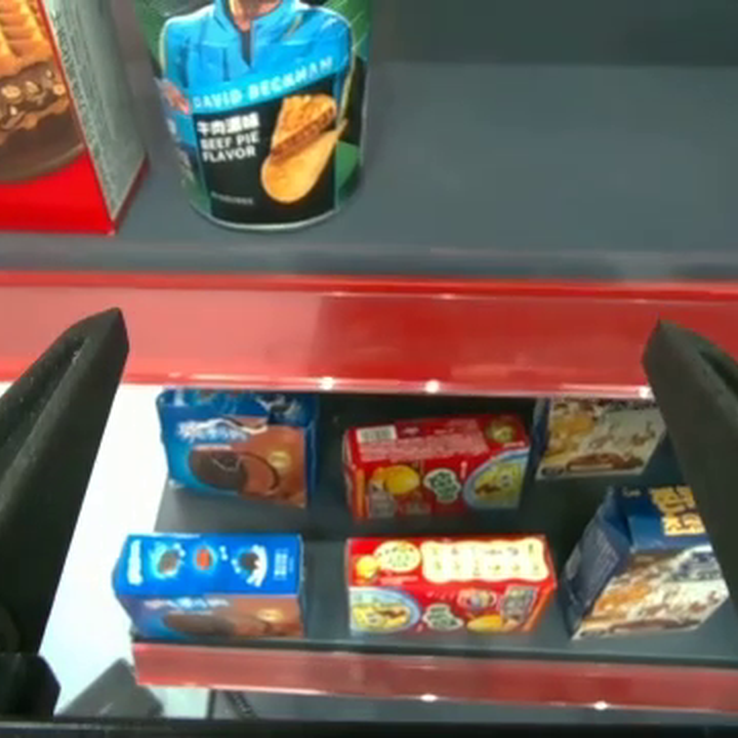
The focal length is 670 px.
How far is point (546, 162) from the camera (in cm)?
24.7
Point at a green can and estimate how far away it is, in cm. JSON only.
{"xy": [267, 113], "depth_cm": 19.4}
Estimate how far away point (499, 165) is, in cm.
24.6
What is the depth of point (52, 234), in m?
0.224
